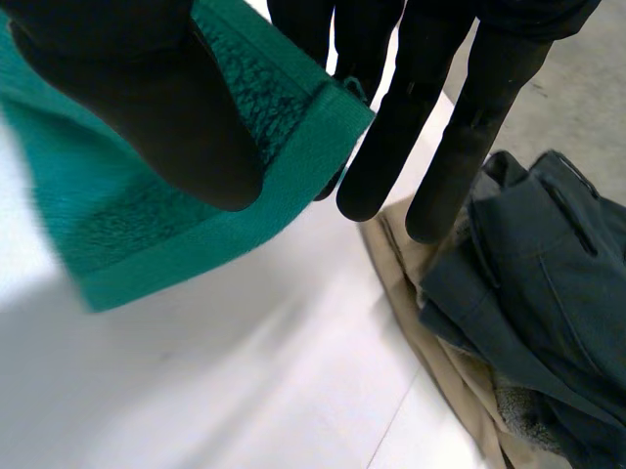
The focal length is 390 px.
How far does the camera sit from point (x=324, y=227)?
It's 309 millimeters away.
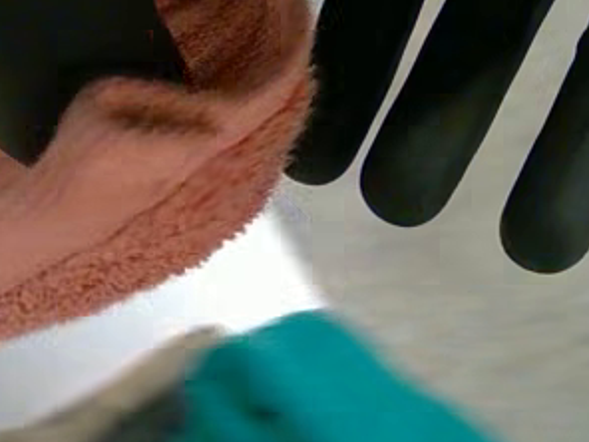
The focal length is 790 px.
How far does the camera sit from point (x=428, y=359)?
It's 728 millimeters away.
